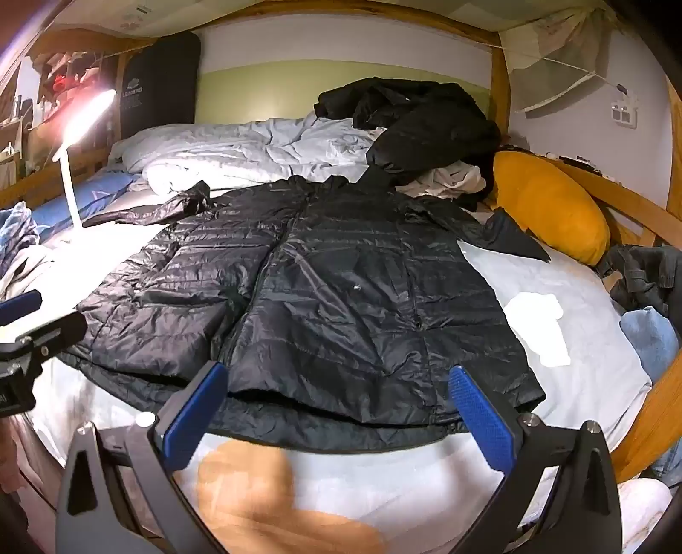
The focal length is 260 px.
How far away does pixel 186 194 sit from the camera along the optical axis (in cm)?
55.3

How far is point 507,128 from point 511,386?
1.390m

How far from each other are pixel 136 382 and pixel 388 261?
0.331 metres

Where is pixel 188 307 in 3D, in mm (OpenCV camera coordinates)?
(-163, 21, 249)

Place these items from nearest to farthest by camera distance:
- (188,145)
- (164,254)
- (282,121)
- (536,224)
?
(164,254) → (536,224) → (188,145) → (282,121)

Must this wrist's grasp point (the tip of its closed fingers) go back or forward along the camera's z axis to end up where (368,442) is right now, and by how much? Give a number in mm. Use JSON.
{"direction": "forward", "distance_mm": 37}

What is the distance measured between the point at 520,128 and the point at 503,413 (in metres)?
1.391

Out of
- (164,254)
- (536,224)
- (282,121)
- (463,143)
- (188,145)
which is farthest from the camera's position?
(282,121)

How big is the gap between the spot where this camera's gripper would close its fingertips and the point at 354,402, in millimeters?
69

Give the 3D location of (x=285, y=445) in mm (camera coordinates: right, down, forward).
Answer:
(-38, 113, 161)

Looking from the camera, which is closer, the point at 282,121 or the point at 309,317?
the point at 309,317

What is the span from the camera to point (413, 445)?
0.167m

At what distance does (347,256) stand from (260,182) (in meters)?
0.601

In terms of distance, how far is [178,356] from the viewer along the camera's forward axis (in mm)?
181

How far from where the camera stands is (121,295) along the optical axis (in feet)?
0.866

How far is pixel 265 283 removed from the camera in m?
0.295

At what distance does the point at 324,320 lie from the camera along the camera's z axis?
0.250 m

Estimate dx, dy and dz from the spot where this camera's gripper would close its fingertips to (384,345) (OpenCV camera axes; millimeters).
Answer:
(41, 18, 107)

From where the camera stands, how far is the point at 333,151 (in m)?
0.846

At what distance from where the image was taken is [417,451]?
165mm

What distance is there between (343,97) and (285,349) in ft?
3.323

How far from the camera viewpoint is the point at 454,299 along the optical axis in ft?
0.934

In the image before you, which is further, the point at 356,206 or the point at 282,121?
the point at 282,121

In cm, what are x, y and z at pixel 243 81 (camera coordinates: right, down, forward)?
(-45.8, -98.4, 89.6)

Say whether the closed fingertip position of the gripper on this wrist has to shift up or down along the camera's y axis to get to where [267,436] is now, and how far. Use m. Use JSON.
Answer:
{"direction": "down", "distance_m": 0.072}

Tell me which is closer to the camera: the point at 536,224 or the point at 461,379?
the point at 461,379

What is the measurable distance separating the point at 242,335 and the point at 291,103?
3.843ft
